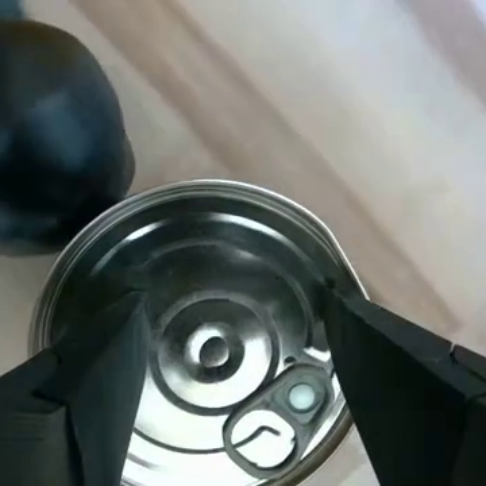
Operator: Moving sideways, through which edge could the dark round fruit seen at <11, 153> leave the frame after the shorter trip: left or right?
Robot: left
Operator: If you stood in front of the camera facing into its lens, which hand would be on the side of the dark round fruit seen at <11, 153>: left or right?
Robot: right
